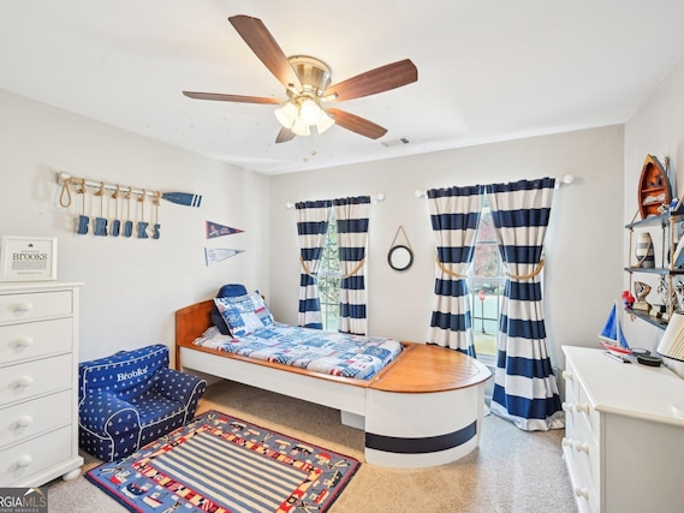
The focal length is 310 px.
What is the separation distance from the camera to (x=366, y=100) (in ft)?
6.81

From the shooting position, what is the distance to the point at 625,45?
1.47m

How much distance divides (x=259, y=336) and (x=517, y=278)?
99.8 inches

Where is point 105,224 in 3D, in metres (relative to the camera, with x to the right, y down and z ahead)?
(-1.89, -0.26, 2.54)

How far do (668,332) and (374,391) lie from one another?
1535 mm

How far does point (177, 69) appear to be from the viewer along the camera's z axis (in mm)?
1805

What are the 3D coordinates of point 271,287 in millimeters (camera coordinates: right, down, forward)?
(-937, 421, 4144)

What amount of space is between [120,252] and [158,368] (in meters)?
1.05

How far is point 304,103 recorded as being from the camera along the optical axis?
157 cm

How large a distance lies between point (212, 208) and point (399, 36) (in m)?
2.62

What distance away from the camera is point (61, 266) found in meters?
2.33

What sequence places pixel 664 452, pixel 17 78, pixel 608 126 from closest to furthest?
pixel 664 452 → pixel 17 78 → pixel 608 126

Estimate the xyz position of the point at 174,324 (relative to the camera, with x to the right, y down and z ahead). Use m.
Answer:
(-1.63, 0.67, 3.08)

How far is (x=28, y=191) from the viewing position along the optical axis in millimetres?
2190

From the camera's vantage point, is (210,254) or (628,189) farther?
(210,254)

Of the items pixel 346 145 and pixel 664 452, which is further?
pixel 346 145

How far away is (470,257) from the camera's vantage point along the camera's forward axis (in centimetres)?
284

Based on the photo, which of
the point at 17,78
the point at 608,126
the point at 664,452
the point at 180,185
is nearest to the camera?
the point at 664,452

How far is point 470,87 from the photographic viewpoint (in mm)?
1900

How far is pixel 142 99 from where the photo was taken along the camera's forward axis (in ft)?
7.08

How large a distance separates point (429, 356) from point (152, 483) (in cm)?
213

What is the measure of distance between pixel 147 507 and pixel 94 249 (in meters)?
1.85

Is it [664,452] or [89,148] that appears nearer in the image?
[664,452]
